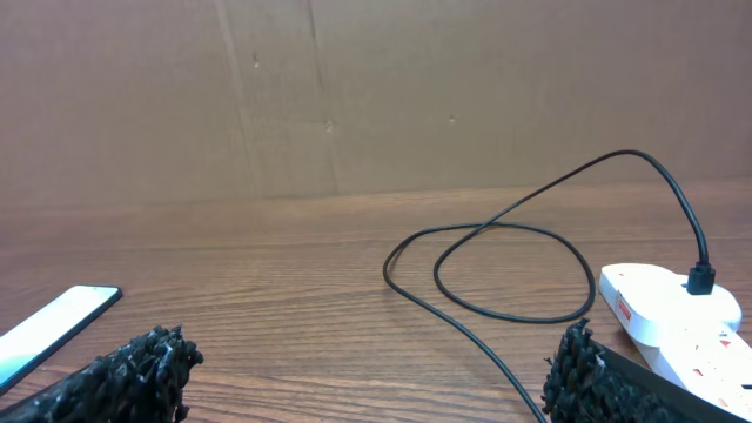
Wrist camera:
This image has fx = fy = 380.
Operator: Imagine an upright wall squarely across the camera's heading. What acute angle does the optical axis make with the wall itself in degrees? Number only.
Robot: 64
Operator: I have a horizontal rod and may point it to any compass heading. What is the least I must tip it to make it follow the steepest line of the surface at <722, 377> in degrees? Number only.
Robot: 5
